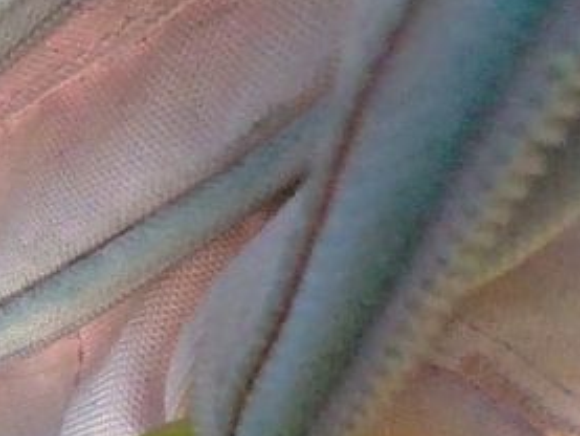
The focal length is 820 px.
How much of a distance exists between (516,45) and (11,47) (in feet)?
0.247

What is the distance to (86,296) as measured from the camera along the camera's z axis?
0.124 m

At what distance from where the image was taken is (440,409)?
10.9cm

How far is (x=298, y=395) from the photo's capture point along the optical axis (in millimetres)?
73

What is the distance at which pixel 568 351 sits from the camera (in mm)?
107

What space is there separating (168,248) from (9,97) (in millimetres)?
36

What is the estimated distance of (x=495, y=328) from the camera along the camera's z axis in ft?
0.343

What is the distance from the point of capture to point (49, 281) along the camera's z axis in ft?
0.409

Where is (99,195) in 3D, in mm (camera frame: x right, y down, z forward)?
(-28, -3, 118)

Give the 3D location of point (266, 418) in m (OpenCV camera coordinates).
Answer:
(-0.002, 0.018, 0.073)

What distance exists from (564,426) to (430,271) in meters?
0.051

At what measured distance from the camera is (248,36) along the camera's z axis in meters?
0.107

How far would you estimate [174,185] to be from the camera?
11.3 centimetres

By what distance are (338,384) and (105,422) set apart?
0.205 ft

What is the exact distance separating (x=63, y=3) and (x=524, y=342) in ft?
0.248

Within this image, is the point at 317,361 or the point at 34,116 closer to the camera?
the point at 317,361

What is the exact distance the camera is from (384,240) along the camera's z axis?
72mm

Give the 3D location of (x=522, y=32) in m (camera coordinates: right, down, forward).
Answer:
(0.020, -0.016, 0.070)

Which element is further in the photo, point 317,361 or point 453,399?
point 453,399
